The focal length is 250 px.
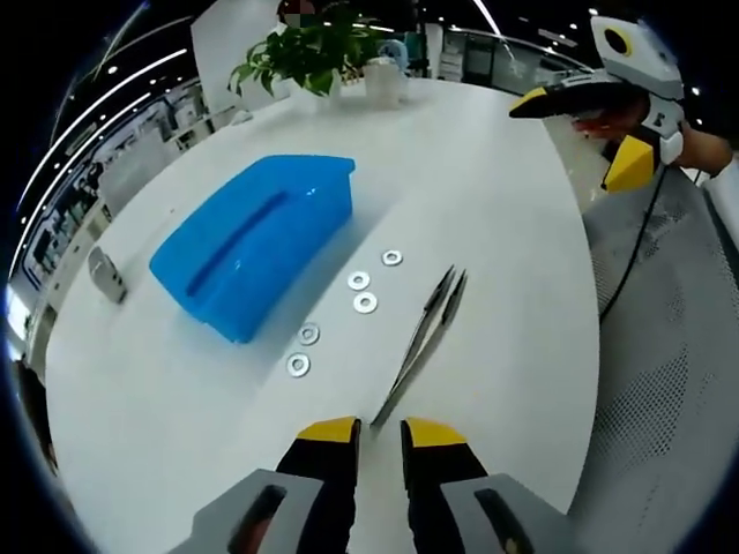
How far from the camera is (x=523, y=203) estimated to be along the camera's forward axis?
228mm

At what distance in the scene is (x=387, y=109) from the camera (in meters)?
0.466

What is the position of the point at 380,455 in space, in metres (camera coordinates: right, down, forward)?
(-0.001, 0.086, 0.114)

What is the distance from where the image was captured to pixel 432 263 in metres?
0.183

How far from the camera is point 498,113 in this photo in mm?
488

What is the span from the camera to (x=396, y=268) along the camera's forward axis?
0.598 ft

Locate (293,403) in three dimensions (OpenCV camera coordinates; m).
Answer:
(-0.053, 0.064, 0.131)

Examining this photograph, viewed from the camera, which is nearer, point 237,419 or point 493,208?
point 237,419

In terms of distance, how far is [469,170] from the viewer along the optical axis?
26.6 centimetres

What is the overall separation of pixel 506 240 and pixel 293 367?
7.89 inches

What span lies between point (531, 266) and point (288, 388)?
20.8 centimetres

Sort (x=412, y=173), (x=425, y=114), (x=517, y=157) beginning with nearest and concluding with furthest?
(x=412, y=173)
(x=517, y=157)
(x=425, y=114)

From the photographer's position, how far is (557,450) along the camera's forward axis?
0.101 meters

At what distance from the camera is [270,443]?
0.382 feet

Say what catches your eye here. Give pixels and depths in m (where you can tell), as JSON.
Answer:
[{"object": "tweezers", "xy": [418, 344], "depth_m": 0.149}, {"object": "blue container", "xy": [253, 244]}, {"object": "desk", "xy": [497, 230], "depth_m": 0.202}]

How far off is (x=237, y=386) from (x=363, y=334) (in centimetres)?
9.5

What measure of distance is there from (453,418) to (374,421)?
45 millimetres

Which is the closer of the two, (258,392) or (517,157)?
(258,392)
